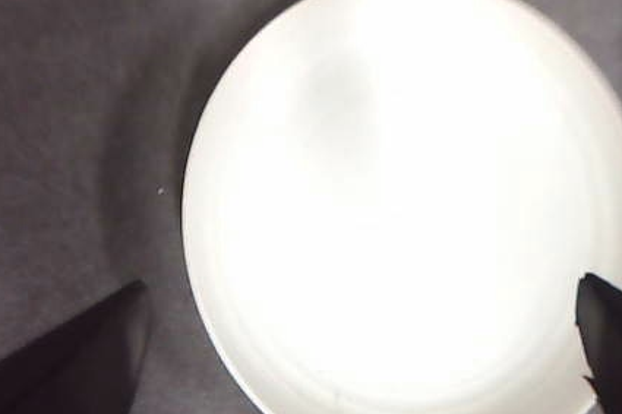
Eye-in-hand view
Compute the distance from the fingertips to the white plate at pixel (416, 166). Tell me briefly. The gap is 17.6 cm.
